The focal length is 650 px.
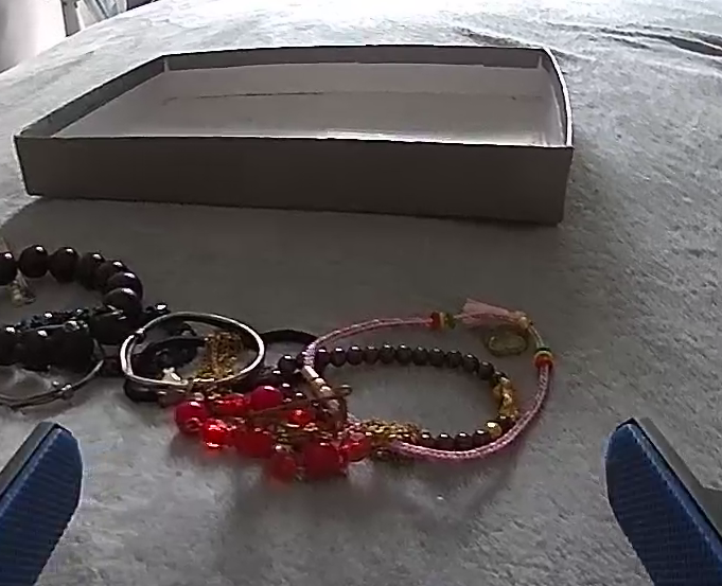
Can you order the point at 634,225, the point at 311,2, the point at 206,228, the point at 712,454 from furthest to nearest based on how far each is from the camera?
the point at 311,2 > the point at 206,228 > the point at 634,225 > the point at 712,454

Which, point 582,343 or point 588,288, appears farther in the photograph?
point 588,288

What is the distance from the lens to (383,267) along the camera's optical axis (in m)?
0.255

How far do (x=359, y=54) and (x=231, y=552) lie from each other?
0.378m

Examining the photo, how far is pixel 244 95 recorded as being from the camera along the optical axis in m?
0.465

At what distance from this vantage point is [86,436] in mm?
174

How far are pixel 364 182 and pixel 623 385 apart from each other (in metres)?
0.147

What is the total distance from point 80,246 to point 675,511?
273 mm

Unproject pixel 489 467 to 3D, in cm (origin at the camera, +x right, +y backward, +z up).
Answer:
(3.4, -16.8, -4.7)

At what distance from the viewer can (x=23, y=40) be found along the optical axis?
1.738m

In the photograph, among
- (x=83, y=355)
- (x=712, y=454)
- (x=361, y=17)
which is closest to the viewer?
(x=712, y=454)

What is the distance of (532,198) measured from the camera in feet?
0.894

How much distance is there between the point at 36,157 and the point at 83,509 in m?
0.240

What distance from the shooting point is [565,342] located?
20.9 centimetres

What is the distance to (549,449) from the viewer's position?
0.171 metres

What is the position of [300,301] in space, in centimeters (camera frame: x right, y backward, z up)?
(-2.2, -23.9, -0.3)

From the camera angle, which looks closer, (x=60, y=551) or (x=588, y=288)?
(x=60, y=551)

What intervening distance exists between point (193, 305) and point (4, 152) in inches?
11.27

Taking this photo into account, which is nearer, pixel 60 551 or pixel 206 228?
pixel 60 551

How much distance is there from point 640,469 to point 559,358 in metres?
0.105

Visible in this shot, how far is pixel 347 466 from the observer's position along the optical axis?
0.544 feet

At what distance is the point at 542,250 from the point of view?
0.258m

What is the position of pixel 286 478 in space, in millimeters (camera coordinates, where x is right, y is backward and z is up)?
(-19, -162, -48)
